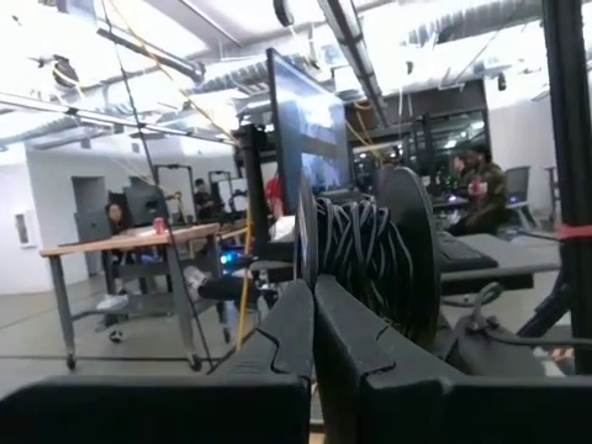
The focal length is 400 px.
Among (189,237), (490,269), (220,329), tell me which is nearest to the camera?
(490,269)

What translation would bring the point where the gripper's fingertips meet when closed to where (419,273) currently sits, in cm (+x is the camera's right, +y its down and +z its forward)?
(3.4, -0.4, 2.0)

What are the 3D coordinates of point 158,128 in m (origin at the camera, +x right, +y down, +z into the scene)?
(-1.899, -1.282, 5.435)

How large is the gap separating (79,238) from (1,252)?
3.237 metres

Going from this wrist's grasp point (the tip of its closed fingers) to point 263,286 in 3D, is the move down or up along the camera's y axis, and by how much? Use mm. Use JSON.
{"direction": "down", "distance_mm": 174}

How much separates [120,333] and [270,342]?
3.836 metres

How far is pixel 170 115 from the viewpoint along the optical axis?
5.521 metres

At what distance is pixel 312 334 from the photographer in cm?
7.3

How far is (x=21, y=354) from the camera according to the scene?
3.282 metres

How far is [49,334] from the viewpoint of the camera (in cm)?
371.1

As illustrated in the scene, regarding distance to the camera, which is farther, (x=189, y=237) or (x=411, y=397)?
(x=189, y=237)

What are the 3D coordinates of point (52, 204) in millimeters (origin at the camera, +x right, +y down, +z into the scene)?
(-3392, -249, 5387)

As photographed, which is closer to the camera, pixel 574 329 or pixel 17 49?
pixel 574 329

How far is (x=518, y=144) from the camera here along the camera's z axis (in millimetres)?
5457

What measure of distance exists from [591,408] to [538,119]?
6.456 metres

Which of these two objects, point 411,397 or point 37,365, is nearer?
point 411,397

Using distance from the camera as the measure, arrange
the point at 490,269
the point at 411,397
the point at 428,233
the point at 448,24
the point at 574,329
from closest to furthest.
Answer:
1. the point at 411,397
2. the point at 428,233
3. the point at 574,329
4. the point at 490,269
5. the point at 448,24

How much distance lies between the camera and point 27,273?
5.243m

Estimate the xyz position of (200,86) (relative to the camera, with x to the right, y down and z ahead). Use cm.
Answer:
(-114.1, -160.6, 471.9)

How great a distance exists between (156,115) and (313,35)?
2.479 metres

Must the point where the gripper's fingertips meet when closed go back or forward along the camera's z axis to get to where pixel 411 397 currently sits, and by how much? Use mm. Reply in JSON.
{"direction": "back", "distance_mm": 61}

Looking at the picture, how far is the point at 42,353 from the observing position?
10.704 feet

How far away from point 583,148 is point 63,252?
121.82 inches

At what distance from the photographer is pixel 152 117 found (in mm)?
5452

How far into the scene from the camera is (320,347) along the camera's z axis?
0.275 ft

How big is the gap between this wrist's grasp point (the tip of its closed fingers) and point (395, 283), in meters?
0.034

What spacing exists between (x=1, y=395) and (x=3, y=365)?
0.630 m
